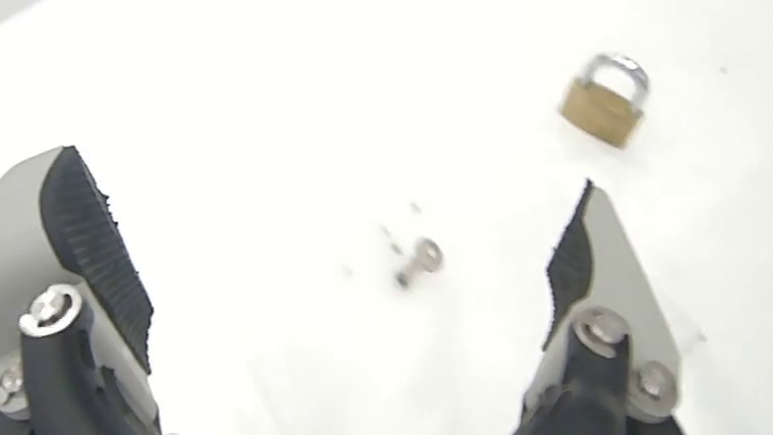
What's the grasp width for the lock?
About 44mm across.
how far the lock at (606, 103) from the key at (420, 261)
About 144mm.
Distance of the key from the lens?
The depth is 279mm.
